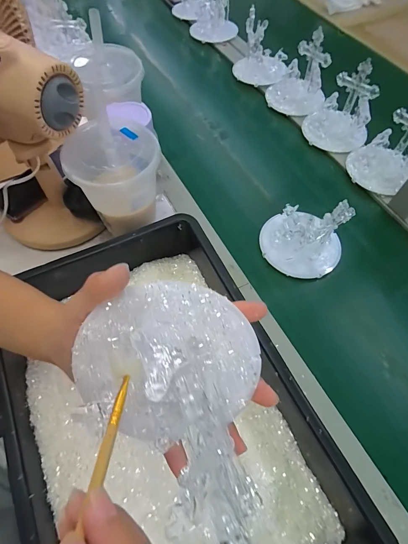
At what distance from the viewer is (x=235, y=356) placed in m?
0.213

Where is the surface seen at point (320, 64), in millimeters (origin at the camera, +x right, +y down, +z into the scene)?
(242, -432, 636)

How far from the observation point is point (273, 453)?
32.6 cm

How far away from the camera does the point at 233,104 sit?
0.787 m

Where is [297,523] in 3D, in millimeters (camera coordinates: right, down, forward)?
(93, 249, 302)

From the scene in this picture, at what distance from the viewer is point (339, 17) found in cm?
88.8

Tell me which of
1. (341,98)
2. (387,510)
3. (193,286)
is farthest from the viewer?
(341,98)

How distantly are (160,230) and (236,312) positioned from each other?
23.2 centimetres

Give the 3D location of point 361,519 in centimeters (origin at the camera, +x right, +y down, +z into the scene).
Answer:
(15.5, 24.4, 30.0)

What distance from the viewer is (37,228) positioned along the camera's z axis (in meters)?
0.482

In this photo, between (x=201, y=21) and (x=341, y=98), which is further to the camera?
(x=201, y=21)

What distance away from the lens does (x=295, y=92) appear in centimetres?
68.9

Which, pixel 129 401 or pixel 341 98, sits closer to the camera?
pixel 129 401

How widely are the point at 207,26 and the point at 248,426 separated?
38.27 inches

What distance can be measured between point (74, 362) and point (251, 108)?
2.420ft

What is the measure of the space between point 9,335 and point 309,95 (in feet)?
2.349

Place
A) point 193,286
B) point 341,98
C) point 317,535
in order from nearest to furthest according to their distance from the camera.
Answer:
point 193,286 < point 317,535 < point 341,98

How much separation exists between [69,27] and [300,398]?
2.901ft

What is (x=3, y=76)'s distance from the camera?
29.8cm

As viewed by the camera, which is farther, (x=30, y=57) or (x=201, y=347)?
(x=30, y=57)

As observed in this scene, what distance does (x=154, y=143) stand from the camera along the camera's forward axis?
14.69 inches

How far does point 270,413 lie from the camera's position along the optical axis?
0.345 metres

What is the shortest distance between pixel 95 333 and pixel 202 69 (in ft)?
3.235
